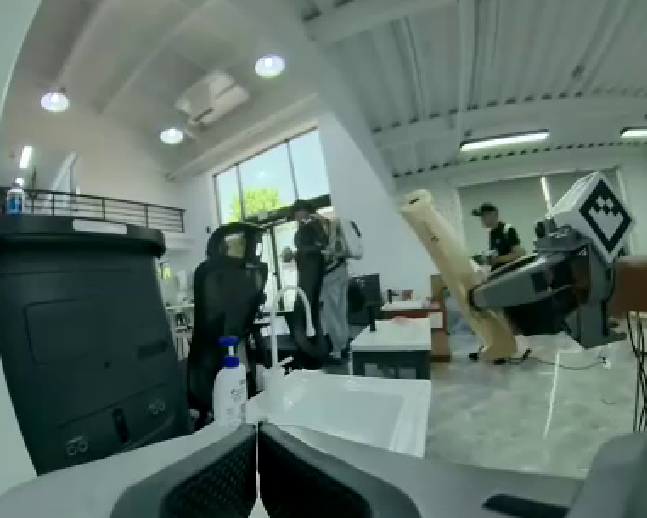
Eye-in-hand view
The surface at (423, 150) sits three hundred ninety-nine centimetres from the camera.
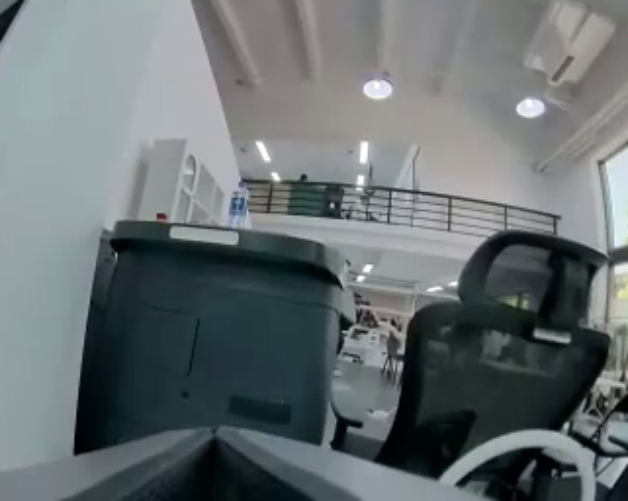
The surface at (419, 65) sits five hundred nine centimetres from the camera.
